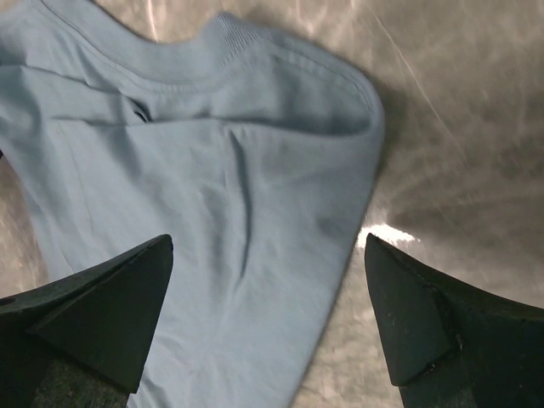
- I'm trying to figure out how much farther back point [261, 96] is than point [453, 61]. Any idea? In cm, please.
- ~4.7 cm
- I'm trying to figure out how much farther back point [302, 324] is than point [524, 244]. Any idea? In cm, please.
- ~7.9 cm
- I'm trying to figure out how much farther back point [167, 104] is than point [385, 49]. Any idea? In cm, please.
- ~7.3 cm
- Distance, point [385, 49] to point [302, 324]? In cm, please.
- ~16.2 cm
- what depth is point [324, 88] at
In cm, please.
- ~15.3 cm
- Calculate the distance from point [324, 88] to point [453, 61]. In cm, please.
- ~5.3 cm
